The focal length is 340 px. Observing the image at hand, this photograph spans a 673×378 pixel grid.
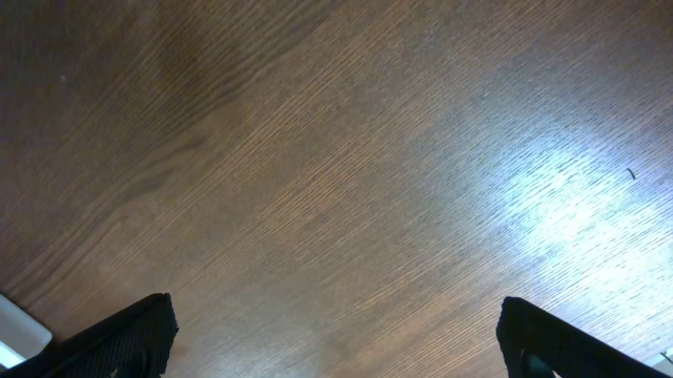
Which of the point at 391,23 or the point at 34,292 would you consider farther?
the point at 34,292

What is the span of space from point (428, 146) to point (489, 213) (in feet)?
0.234

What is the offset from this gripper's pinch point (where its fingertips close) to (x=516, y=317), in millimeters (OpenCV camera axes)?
(47, -2, -9)

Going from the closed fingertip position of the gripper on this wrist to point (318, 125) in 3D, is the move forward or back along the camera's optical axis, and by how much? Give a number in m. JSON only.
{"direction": "forward", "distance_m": 0.149}

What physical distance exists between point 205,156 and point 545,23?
0.249 metres

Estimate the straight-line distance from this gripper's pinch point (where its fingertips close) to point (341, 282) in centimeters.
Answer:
19.3

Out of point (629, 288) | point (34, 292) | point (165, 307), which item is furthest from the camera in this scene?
point (34, 292)

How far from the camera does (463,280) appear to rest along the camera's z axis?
276mm

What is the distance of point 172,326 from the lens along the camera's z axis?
0.096m

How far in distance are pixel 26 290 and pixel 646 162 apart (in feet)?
1.682

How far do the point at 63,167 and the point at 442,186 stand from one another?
29.3 centimetres

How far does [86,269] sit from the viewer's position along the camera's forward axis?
0.293m

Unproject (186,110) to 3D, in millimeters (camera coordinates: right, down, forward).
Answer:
(-106, -56, 246)

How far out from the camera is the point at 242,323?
0.301 meters

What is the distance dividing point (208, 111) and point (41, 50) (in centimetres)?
12.4

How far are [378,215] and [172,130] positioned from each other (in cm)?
16.6

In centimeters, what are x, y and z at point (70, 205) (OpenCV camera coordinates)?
(-21.4, 1.4, 27.5)

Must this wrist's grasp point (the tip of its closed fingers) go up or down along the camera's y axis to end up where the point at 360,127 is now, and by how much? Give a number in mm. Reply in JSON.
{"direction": "up", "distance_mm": 78}

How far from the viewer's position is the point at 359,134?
9.62 inches

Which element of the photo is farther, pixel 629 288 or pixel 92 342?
pixel 629 288

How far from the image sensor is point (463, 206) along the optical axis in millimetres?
257

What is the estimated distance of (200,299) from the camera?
296mm

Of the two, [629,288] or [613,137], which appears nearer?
[613,137]

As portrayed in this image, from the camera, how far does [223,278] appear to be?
0.288 meters

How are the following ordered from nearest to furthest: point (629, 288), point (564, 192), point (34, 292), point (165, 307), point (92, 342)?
point (92, 342), point (165, 307), point (564, 192), point (629, 288), point (34, 292)

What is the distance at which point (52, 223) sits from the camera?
0.923 feet

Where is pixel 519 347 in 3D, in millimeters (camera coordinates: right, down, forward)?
(46, 40, 84)
